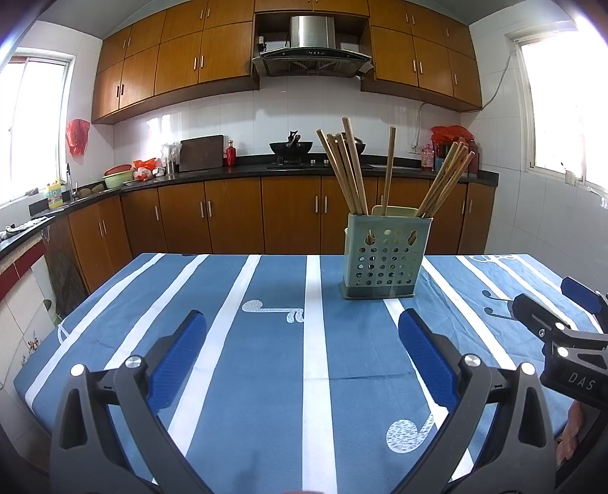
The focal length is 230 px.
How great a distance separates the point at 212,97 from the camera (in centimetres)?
164.7

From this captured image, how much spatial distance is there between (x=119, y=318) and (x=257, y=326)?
248mm

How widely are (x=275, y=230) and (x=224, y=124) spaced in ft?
3.610

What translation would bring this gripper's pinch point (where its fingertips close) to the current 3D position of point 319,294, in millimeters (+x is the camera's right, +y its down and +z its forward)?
(28, 43, 260)

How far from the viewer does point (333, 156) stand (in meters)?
0.264

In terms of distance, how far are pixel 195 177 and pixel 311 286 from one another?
1324 mm

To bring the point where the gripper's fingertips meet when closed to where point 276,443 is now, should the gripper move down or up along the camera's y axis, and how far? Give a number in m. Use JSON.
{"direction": "down", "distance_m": 0.141}

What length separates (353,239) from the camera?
333 mm

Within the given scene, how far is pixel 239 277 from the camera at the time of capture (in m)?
0.440

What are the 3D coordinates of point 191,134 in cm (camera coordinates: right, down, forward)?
(-101.2, -102.6, 175.5)

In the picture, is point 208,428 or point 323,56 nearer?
point 208,428

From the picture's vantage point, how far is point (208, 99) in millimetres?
1648

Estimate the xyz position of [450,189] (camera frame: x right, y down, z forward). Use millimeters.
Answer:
(212, -85, 283)

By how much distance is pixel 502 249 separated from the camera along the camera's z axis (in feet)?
4.698

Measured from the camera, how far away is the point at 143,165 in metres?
1.680

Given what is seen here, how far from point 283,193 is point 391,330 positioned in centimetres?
126.2

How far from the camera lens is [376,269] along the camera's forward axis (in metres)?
0.354

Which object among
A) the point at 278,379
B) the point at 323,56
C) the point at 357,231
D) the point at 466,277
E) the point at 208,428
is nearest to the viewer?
the point at 208,428

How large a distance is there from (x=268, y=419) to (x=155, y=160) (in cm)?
227.8

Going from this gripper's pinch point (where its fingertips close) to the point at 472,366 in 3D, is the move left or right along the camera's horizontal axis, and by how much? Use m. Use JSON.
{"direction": "right", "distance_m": 0.058}

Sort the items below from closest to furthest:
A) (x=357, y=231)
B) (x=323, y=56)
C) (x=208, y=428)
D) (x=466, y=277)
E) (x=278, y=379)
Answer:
(x=208, y=428) → (x=278, y=379) → (x=357, y=231) → (x=466, y=277) → (x=323, y=56)

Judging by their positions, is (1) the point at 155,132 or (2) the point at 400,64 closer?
(2) the point at 400,64

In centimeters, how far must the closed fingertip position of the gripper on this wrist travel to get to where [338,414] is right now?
14.4

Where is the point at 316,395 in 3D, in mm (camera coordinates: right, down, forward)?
(13, 153, 209)

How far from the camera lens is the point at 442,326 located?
29.2cm

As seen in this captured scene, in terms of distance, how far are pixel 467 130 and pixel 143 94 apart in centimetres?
297.5

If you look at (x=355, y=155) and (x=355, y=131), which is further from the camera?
(x=355, y=131)
